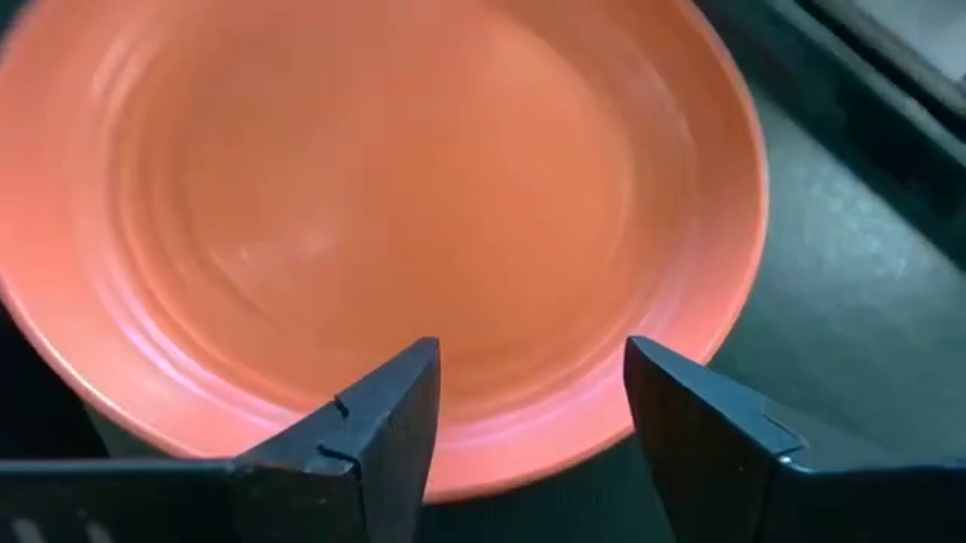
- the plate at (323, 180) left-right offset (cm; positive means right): -7.2
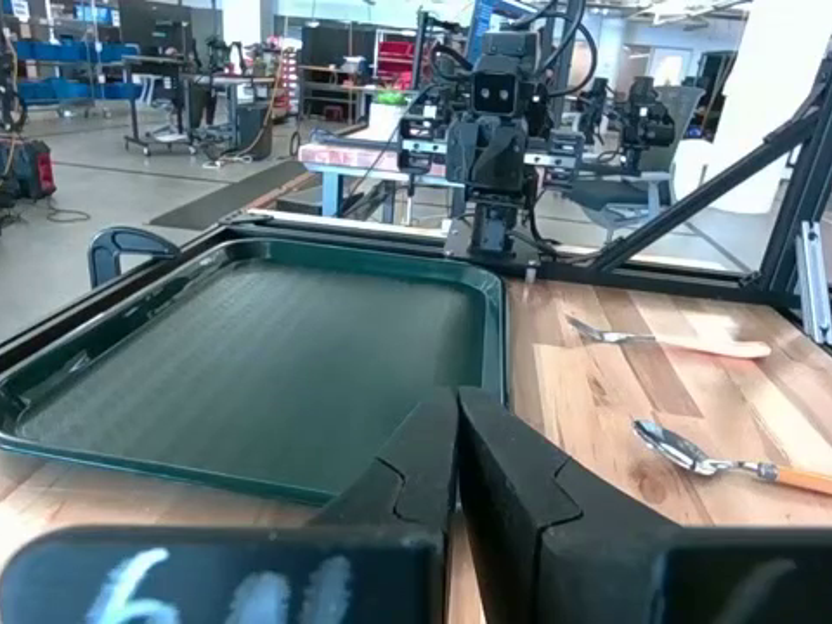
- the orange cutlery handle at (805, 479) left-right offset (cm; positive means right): 26.1
